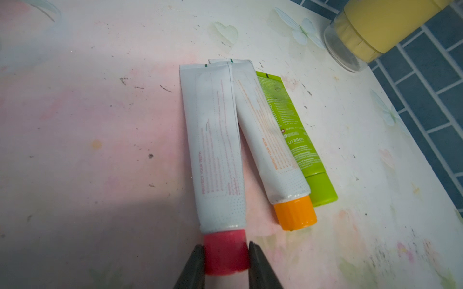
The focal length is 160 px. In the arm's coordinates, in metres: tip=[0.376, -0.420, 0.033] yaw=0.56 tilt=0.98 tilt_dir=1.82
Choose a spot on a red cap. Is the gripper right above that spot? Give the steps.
Red cap: at (223, 252)
Spot straight below the gripper: (227, 242)
Offset right in the picture: about -0.006 m
Offset up in the picture: about -0.003 m
Picture right, in the arm's axes = (cos(yaw), sin(yaw)) = (cos(0.56), sin(0.56)) = (0.847, 0.531)
Picture up, in the arm's axes = (-sin(yaw), cos(yaw)) = (-0.531, 0.847)
Move = offset right * picture right + offset up * picture up = -0.006 * (0.847, 0.531) + (-0.003) * (-0.531, 0.847) = (-0.003, -0.006) m
New position = tip + move = (0.376, -0.420) + (-0.003, -0.006) = (0.373, -0.426) m
Distance to move = sqrt((-0.003)^2 + (-0.006)^2) = 0.007 m
Lined up (within 0.02 m)? 0.007 < 0.02, so yes
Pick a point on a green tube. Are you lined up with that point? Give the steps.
Green tube: at (296, 140)
Spot straight below the gripper: (227, 242)
Offset right in the picture: about 0.069 m
Offset up in the picture: about 0.077 m
Picture right, in the arm's axes = (cos(yaw), sin(yaw)) = (cos(0.56), sin(0.56)) = (0.847, 0.531)
Picture up, in the arm's axes = (-sin(yaw), cos(yaw)) = (-0.531, 0.847)
Move = offset right * picture right + offset up * picture up = 0.069 * (0.847, 0.531) + 0.077 * (-0.531, 0.847) = (0.018, 0.102) m
New position = tip + move = (0.376, -0.420) + (0.018, 0.102) = (0.394, -0.318) m
Distance to move = sqrt(0.018^2 + 0.102^2) = 0.104 m
Lined up (within 0.02 m)? 0.104 >= 0.02, so no
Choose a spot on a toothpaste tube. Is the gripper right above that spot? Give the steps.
Toothpaste tube: at (215, 150)
Spot straight below the gripper: (227, 242)
Offset right in the picture: about -0.011 m
Offset up in the picture: about 0.053 m
Picture right, in the arm's axes = (cos(yaw), sin(yaw)) = (cos(0.56), sin(0.56)) = (0.847, 0.531)
Picture up, in the arm's axes = (-sin(yaw), cos(yaw)) = (-0.531, 0.847)
Move = offset right * picture right + offset up * picture up = -0.011 * (0.847, 0.531) + 0.053 * (-0.531, 0.847) = (-0.037, 0.039) m
New position = tip + move = (0.376, -0.420) + (-0.037, 0.039) = (0.339, -0.381) m
Distance to move = sqrt((-0.037)^2 + 0.039^2) = 0.054 m
Lined up (within 0.02 m)? 0.054 >= 0.02, so no
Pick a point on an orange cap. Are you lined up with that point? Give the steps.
Orange cap: at (296, 213)
Spot straight below the gripper: (227, 242)
Offset right in the picture: about 0.051 m
Offset up in the picture: about 0.017 m
Picture right, in the arm's axes = (cos(yaw), sin(yaw)) = (cos(0.56), sin(0.56)) = (0.847, 0.531)
Picture up, in the arm's axes = (-sin(yaw), cos(yaw)) = (-0.531, 0.847)
Move = offset right * picture right + offset up * picture up = 0.051 * (0.847, 0.531) + 0.017 * (-0.531, 0.847) = (0.034, 0.041) m
New position = tip + move = (0.376, -0.420) + (0.034, 0.041) = (0.410, -0.379) m
Distance to move = sqrt(0.034^2 + 0.041^2) = 0.053 m
Lined up (within 0.02 m)? 0.053 >= 0.02, so no
